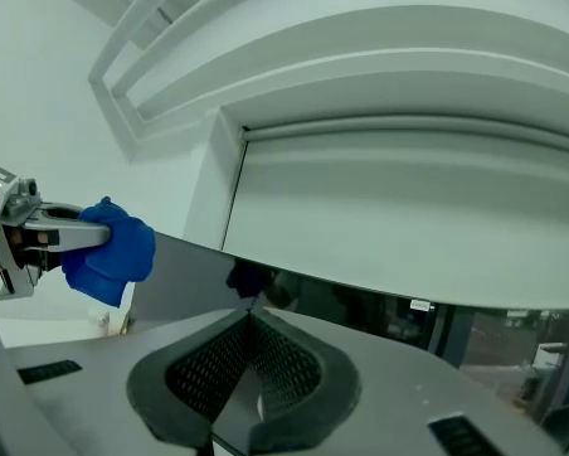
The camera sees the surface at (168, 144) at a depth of 86.3 centimeters.
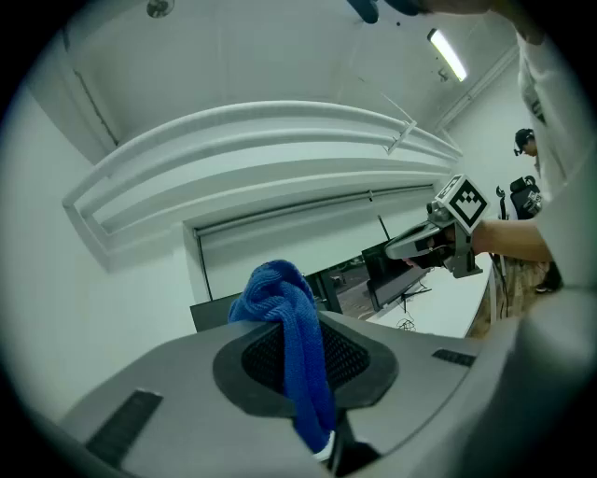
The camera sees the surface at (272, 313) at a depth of 8.0 centimeters.
